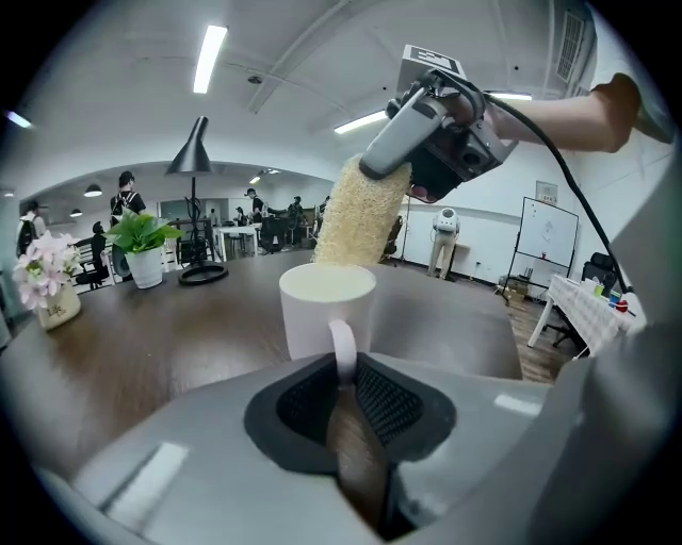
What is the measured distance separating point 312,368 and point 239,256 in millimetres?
4089

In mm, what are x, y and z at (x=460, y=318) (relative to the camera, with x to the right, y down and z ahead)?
(212, 78, 247)

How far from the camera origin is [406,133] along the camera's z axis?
0.306 feet

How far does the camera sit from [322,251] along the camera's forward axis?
0.135 m

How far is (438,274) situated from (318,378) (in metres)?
3.149

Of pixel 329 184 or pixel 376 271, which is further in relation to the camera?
pixel 329 184

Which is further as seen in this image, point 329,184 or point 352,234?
point 329,184

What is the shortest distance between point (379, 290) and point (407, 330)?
150 mm

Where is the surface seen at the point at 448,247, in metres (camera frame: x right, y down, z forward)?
(1.751, -0.469, 2.396)

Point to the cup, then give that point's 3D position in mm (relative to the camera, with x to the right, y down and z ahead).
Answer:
(326, 309), at (-11, 24, 110)

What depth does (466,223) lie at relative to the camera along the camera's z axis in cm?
266.0

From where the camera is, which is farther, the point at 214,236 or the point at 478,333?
the point at 214,236

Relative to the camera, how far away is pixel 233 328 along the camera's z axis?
19.5cm

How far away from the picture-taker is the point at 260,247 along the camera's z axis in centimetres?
316.4

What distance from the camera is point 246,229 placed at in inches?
116.80

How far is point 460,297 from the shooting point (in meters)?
0.334

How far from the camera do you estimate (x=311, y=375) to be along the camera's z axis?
0.077 meters

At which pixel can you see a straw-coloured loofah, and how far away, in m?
(358, 213), 0.113 m

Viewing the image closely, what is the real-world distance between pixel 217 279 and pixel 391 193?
44.4 cm
